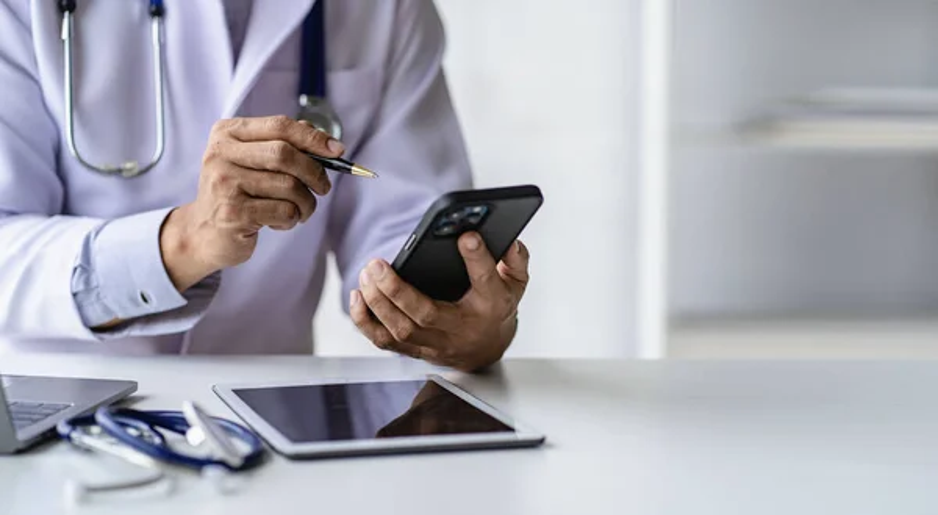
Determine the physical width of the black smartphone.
7 centimetres
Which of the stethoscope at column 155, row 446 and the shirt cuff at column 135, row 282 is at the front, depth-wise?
the stethoscope
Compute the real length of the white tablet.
24 centimetres
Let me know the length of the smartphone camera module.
5 centimetres
